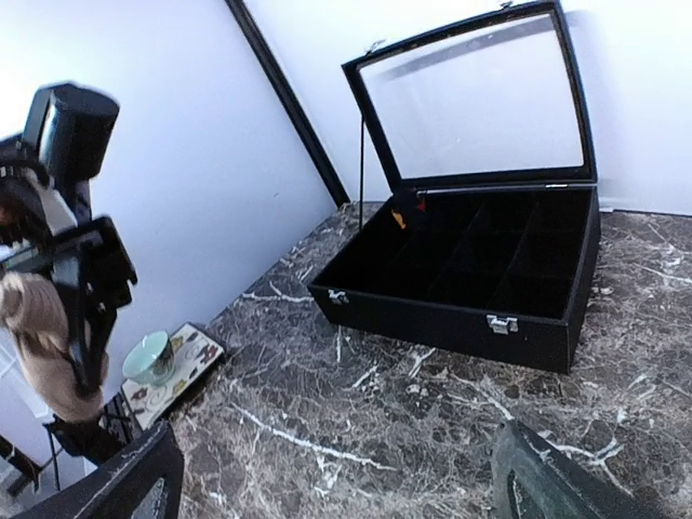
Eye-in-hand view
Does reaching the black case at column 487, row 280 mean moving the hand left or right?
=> right
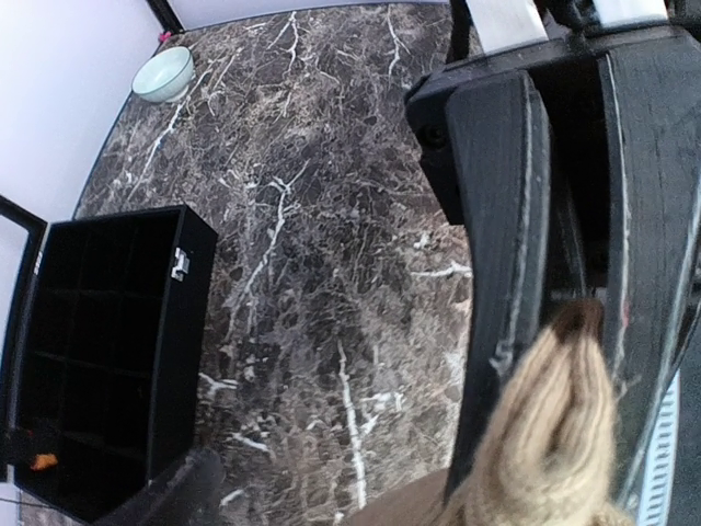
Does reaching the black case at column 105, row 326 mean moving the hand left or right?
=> left
